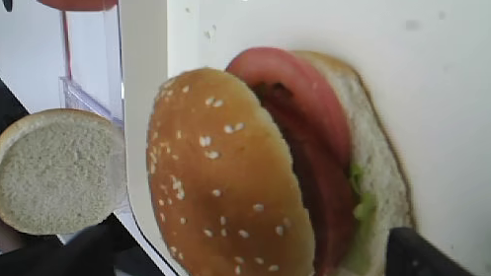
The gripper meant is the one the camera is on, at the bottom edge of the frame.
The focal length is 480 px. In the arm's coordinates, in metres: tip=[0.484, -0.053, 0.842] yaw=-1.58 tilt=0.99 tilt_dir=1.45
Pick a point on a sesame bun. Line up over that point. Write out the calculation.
Sesame bun: at (233, 219)
Going straight down, the gripper lands at: (395, 211)
Error right in the image ≈ -0.018 m
Error up in the image ≈ 0.003 m
Image right, in the arm's axes = (cos(yaw), sin(yaw)) = (cos(-1.58), sin(-1.58)) = (-0.009, -1.000)
Image up, in the arm's axes = (-sin(yaw), cos(yaw)) = (1.000, -0.009)
Move = error right × image right + error up × image up = -0.018 × (-0.009, -1.000) + 0.003 × (1.000, -0.009) = (0.003, 0.018) m
Goal = tip + move = (0.484, -0.053) + (0.003, 0.018) = (0.487, -0.035) m
Length of the move = √(0.003² + 0.018²) = 0.018 m
Lined up before the move (within 0.02 m)? 0.018 < 0.02, so yes
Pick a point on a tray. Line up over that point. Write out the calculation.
Tray: at (442, 2)
Going straight down, the gripper lands at: (395, 211)
Error right in the image ≈ 0.001 m
Error up in the image ≈ 0.062 m
Image right, in the arm's axes = (cos(yaw), sin(yaw)) = (cos(-1.58), sin(-1.58)) = (-0.009, -1.000)
Image up, in the arm's axes = (-sin(yaw), cos(yaw)) = (1.000, -0.009)
Move = error right × image right + error up × image up = 0.001 × (-0.009, -1.000) + 0.062 × (1.000, -0.009) = (0.062, -0.002) m
Goal = tip + move = (0.484, -0.053) + (0.062, -0.002) = (0.546, -0.055) m
Length of the move = √(0.062² + (-0.002)²) = 0.062 m
Lined up before the move (within 0.02 m)? 0.062 ≥ 0.02, so no
